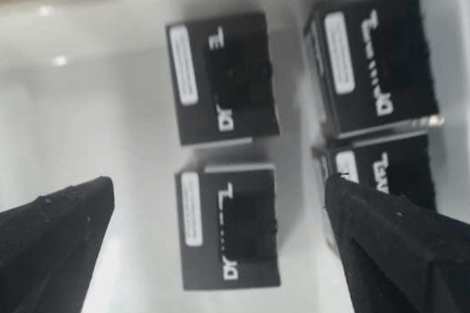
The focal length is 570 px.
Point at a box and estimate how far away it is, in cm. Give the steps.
Location: (368, 45)
Edge pixels: (359, 2), (382, 128)
Size in pixels = sqrt((382 - 359)^2 + (128 - 2)^2) = 128 px
Real size ≈ 5.8 cm
Depth = focal length * real size / size in pixels = 570 * 5.8 / 128 = 25.8 cm
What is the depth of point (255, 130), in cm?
26.6
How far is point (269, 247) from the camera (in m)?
0.270
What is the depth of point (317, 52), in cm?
27.4
